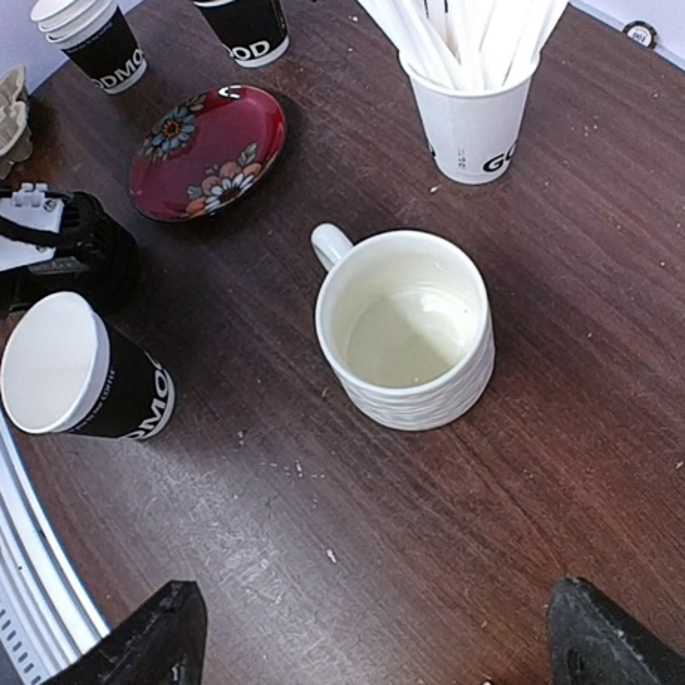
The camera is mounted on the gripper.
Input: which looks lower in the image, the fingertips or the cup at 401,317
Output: The fingertips are lower in the image.
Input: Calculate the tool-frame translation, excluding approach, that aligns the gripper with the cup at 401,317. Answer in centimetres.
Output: Move 1.8 cm to the right and 2.3 cm down.
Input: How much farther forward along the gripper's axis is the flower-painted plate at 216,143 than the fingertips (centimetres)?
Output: 39.8 cm in the pointing direction.
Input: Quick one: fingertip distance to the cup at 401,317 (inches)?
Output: Close to 9.1 in.
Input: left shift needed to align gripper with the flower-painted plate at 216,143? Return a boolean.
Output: True
